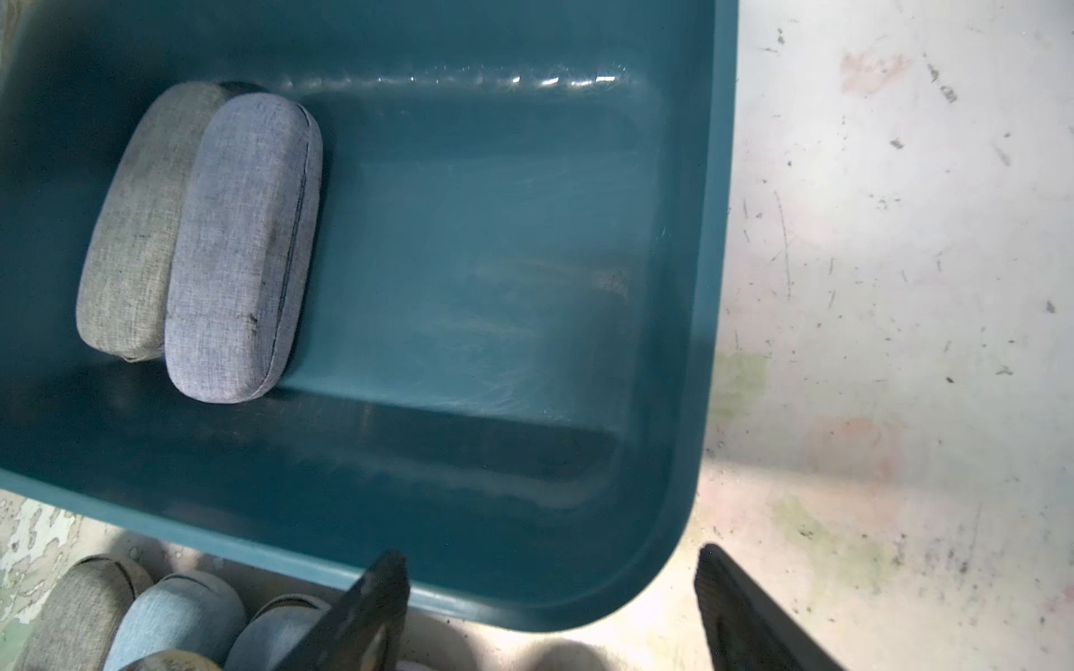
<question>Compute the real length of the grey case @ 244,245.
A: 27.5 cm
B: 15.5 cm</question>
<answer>B</answer>
